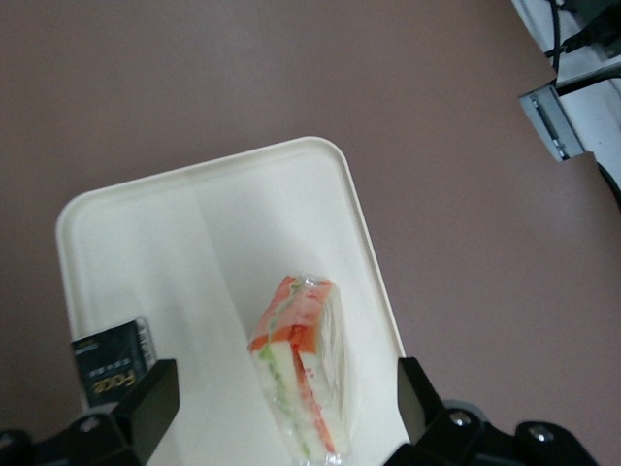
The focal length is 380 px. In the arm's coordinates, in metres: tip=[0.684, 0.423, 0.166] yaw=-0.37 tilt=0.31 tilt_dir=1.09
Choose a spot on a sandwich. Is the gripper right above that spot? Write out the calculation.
Sandwich: at (303, 361)
Going straight down, the gripper lands at: (295, 345)
Error right in the picture ≈ 0.005 m
Error up in the picture ≈ -0.009 m
Picture right, in the arm's axes = (cos(yaw), sin(yaw)) = (cos(-0.37), sin(-0.37)) = (0.932, -0.362)
Picture up, in the arm's axes = (-sin(yaw), cos(yaw)) = (0.362, 0.932)
Move = error right · picture right + error up · picture up = 0.005 · (0.932, -0.362) + (-0.009) · (0.362, 0.932) = (0.001, -0.010) m
New position = tip + move = (0.684, 0.423) + (0.001, -0.010) = (0.685, 0.413) m
Length of the move = √(0.001² + (-0.010)²) = 0.010 m
Lined up (within 0.02 m)? 0.010 < 0.02, so yes
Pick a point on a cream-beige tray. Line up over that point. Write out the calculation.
Cream-beige tray: at (175, 243)
Going straight down, the gripper lands at: (295, 345)
Error right in the picture ≈ -0.110 m
Error up in the picture ≈ 0.080 m
Picture right, in the arm's axes = (cos(yaw), sin(yaw)) = (cos(-0.37), sin(-0.37)) = (0.932, -0.362)
Picture up, in the arm's axes = (-sin(yaw), cos(yaw)) = (0.362, 0.932)
Move = error right · picture right + error up · picture up = -0.110 · (0.932, -0.362) + 0.080 · (0.362, 0.932) = (-0.074, 0.114) m
New position = tip + move = (0.684, 0.423) + (-0.074, 0.114) = (0.610, 0.537) m
Length of the move = √((-0.074)² + 0.114²) = 0.136 m
Lined up to begin with (within 0.02 m)? 0.136 ≥ 0.02, so no
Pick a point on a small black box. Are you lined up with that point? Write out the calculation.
Small black box: at (112, 361)
Going straight down, the gripper lands at: (295, 345)
Error right in the picture ≈ -0.145 m
Error up in the picture ≈ -0.019 m
Picture right, in the arm's axes = (cos(yaw), sin(yaw)) = (cos(-0.37), sin(-0.37)) = (0.932, -0.362)
Picture up, in the arm's axes = (-sin(yaw), cos(yaw)) = (0.362, 0.932)
Move = error right · picture right + error up · picture up = -0.145 · (0.932, -0.362) + (-0.019) · (0.362, 0.932) = (-0.142, 0.035) m
New position = tip + move = (0.684, 0.423) + (-0.142, 0.035) = (0.542, 0.458) m
Length of the move = √((-0.142)² + 0.035²) = 0.146 m
Lined up (within 0.02 m)? 0.146 ≥ 0.02, so no
